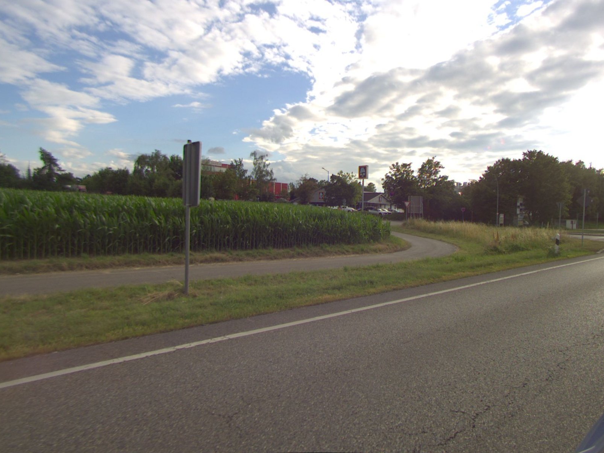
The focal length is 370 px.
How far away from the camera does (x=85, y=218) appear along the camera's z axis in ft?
41.0

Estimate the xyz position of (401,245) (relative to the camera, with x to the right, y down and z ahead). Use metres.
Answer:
(6.24, 1.17, 23.25)

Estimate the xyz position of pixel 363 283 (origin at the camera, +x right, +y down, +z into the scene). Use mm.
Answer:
(1509, 1333, 9102)

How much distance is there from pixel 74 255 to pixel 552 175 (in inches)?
2712

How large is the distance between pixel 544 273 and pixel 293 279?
725cm

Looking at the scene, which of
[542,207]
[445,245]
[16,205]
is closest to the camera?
[16,205]

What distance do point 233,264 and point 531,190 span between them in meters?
63.8

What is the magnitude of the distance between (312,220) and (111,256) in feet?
28.8

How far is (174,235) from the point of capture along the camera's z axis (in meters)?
15.0

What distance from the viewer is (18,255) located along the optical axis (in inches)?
465

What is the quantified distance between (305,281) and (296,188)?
69396 millimetres

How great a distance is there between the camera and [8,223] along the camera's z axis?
36.9 ft

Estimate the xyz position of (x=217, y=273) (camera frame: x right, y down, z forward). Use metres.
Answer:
(-2.54, 1.37, 11.50)

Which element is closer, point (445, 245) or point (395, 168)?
point (445, 245)

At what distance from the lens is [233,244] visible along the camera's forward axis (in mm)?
15674

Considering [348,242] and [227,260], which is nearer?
[227,260]

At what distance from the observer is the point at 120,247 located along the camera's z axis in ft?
42.9

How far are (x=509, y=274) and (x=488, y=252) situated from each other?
30.9 ft

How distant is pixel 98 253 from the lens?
13186mm

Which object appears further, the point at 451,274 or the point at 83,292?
the point at 451,274

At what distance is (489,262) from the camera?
1284 cm

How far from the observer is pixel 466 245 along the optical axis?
75.7ft

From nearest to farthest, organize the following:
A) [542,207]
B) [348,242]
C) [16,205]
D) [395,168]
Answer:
1. [16,205]
2. [348,242]
3. [542,207]
4. [395,168]
